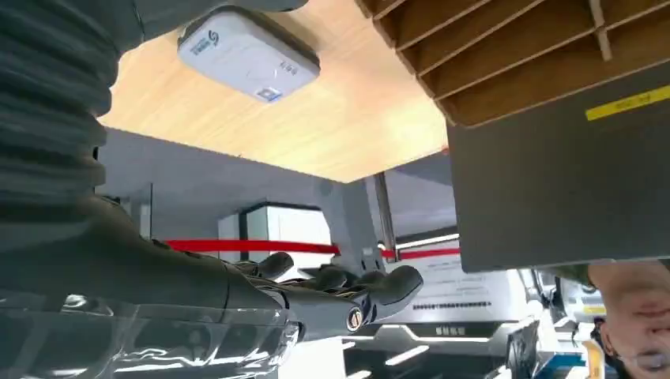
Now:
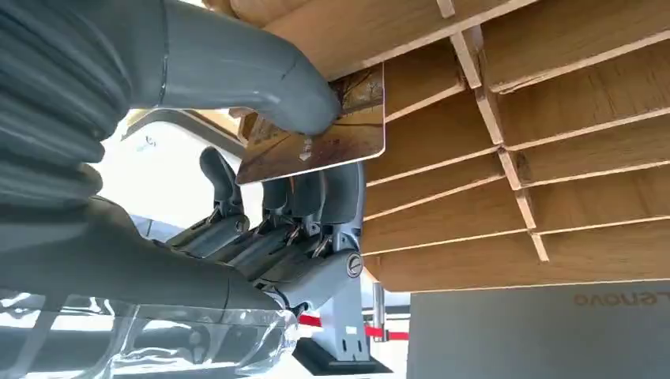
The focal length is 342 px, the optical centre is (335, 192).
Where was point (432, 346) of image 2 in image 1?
[483, 198]
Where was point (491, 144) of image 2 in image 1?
out of view
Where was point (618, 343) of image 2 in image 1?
[648, 156]
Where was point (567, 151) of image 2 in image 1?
out of view
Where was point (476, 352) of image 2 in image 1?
[525, 192]
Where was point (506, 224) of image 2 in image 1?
[579, 30]
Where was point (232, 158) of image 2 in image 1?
hidden
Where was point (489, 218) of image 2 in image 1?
[562, 30]
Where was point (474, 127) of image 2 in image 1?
out of view
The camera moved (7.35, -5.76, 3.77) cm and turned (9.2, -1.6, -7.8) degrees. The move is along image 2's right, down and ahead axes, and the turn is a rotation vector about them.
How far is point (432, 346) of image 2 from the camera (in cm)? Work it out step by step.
Same point in image 1: (483, 198)
Lens distortion: small
With the camera's turn undone = (483, 198) rotated by (-9.2, 1.6, 7.8) degrees = (492, 275)
Parallax in y = 275 - 346 = -71 px
Pixels from centre = 275 - 192 = 83 px
Depth = (focal length * move down - pixels from centre * move ahead) / parallax = (342 * (-5.76) - 83 * 3.77) / (-71) = (-1969.92 - 312.91) / (-71) = -2282.83 / (-71) = 32.2 cm
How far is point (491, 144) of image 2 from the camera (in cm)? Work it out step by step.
Same point in image 1: out of view, so can't triangulate
Estimated depth: about 13.5 cm
